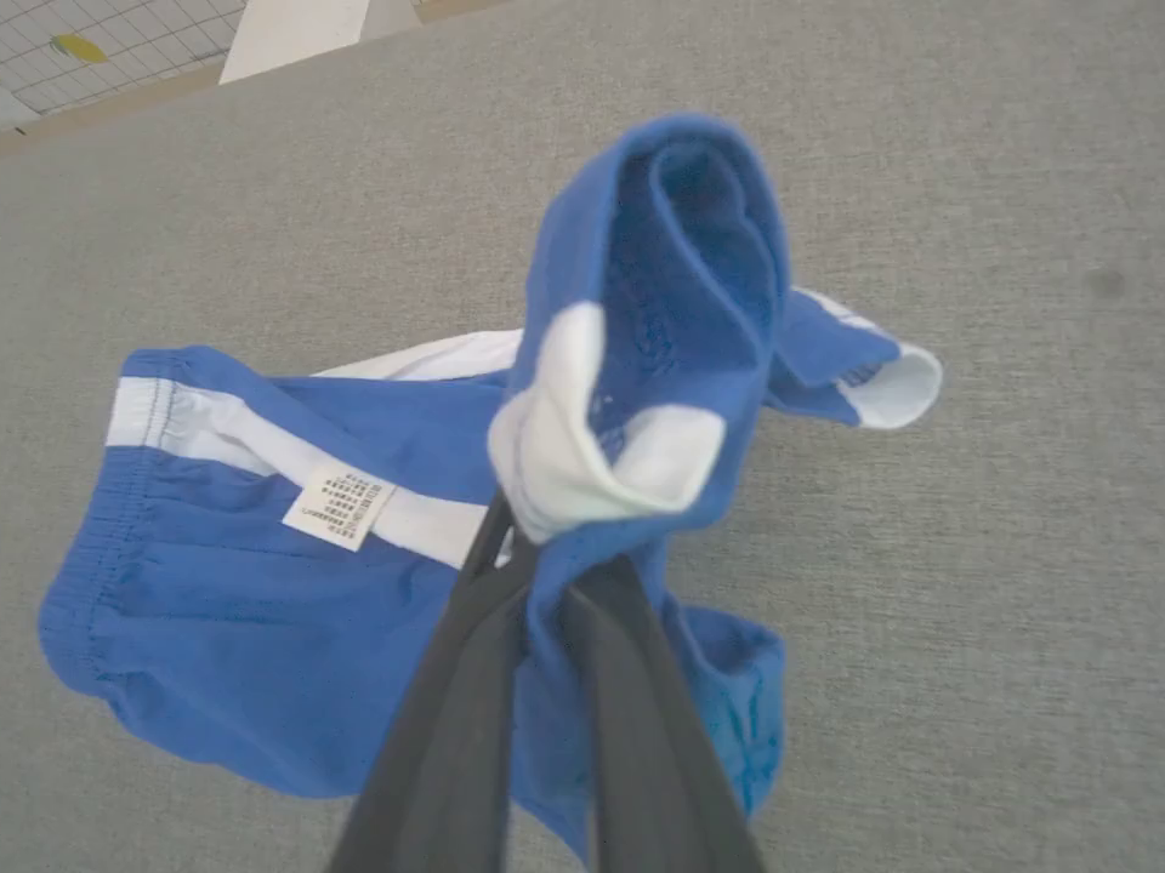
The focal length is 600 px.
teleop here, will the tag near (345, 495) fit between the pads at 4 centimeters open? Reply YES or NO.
YES

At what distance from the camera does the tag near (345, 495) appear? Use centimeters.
Estimated at 19.1 centimeters.

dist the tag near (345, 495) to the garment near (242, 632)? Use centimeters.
Looks like 5.1 centimeters.

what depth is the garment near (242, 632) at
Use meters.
0.181 meters from the camera.

